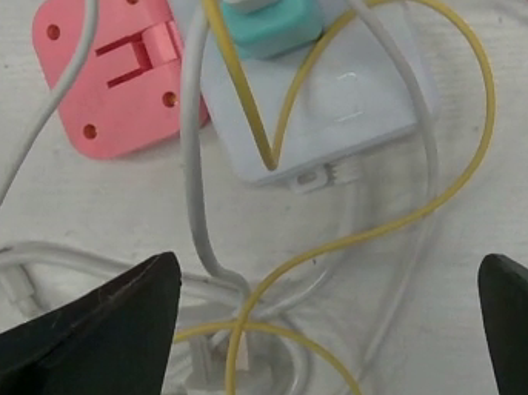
To narrow the gripper's gap from the pink plug, is a move to the left or to the right needed? Format: JSON
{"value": "left"}
Would moving the gripper ahead by 60 millimetres carry its fingertips past the pink plug? Format: JSON
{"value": false}
